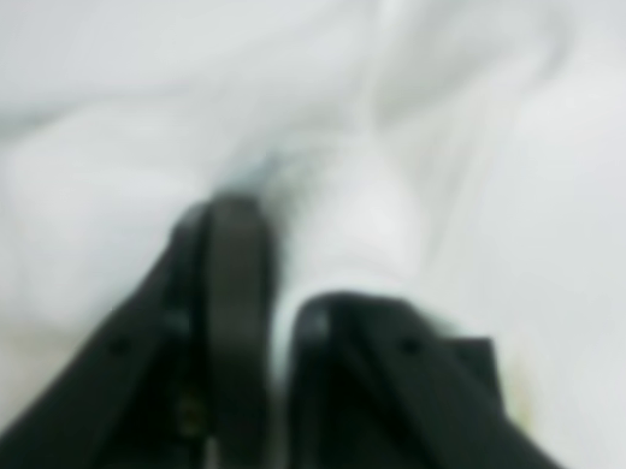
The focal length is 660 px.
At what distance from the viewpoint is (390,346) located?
0.085 m

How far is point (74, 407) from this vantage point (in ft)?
0.235

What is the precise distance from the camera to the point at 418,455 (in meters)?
0.068

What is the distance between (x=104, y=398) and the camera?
0.073 meters

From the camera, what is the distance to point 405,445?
0.236 feet

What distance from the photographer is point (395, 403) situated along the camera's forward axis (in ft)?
0.244

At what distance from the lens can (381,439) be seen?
7.8 centimetres
